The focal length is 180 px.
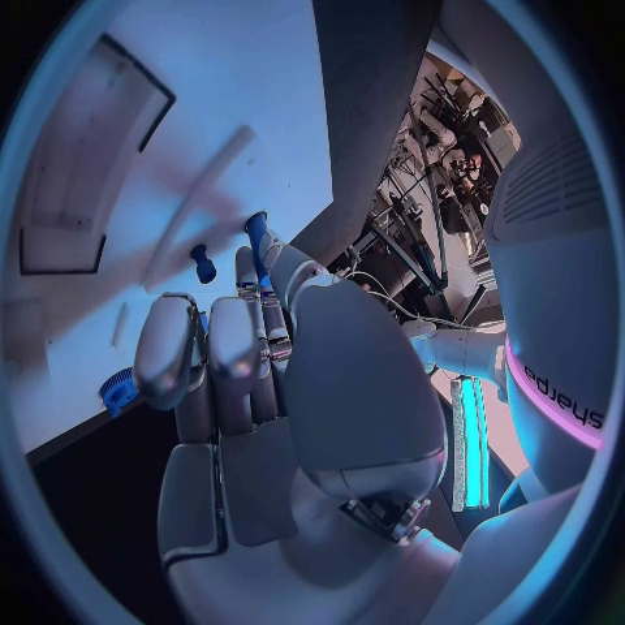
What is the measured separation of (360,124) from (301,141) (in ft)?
0.231

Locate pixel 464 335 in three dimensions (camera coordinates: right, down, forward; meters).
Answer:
(0.392, 0.046, 0.334)

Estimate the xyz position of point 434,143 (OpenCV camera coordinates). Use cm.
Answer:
(191.0, -204.0, 175.6)

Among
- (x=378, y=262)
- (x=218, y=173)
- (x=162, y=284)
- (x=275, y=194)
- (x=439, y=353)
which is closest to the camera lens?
(x=218, y=173)

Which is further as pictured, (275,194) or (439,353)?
(439,353)

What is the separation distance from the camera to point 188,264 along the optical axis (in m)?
0.112

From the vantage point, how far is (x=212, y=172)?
76 millimetres

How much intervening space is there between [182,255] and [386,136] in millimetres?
242

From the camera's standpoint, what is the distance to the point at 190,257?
109mm

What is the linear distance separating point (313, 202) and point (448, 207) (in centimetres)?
343.0

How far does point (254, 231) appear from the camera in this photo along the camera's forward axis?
0.125m

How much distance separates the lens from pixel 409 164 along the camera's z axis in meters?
2.156

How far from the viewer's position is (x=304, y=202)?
6.95 inches

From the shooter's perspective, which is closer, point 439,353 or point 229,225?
point 229,225

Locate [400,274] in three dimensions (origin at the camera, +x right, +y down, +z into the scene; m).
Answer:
(0.766, -0.254, 1.319)

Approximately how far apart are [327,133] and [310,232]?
0.502 ft

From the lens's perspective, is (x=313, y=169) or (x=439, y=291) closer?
(x=313, y=169)

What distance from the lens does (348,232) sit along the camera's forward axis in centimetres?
44.4

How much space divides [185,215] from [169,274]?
0.043 m

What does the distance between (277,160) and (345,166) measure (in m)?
0.104

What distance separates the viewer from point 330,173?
0.541ft

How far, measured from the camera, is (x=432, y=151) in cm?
177.8

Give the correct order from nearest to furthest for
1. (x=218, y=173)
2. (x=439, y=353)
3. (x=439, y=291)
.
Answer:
(x=218, y=173) → (x=439, y=353) → (x=439, y=291)
